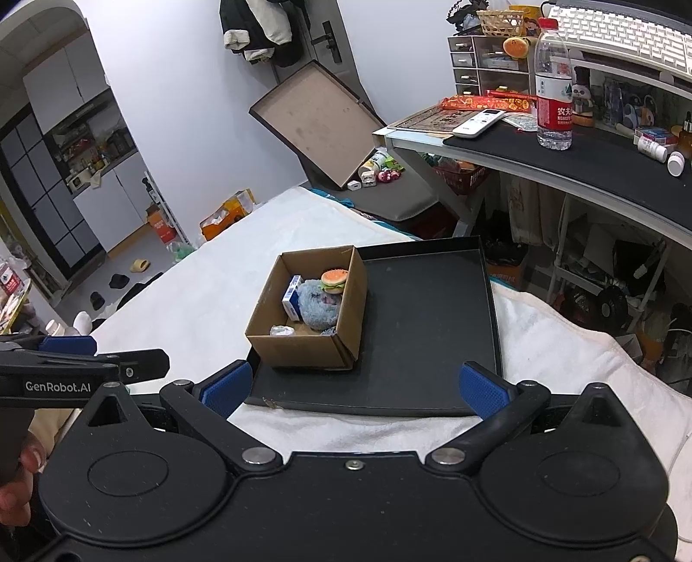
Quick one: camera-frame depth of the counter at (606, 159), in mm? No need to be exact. 367 millimetres
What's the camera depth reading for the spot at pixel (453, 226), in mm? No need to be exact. 1047 millimetres
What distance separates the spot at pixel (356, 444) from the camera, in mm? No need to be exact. 405 millimetres
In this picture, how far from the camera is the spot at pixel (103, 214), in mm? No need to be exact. 2210 millimetres
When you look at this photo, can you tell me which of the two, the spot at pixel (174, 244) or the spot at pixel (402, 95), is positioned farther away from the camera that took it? the spot at pixel (174, 244)
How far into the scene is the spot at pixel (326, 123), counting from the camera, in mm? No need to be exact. 1024 millimetres
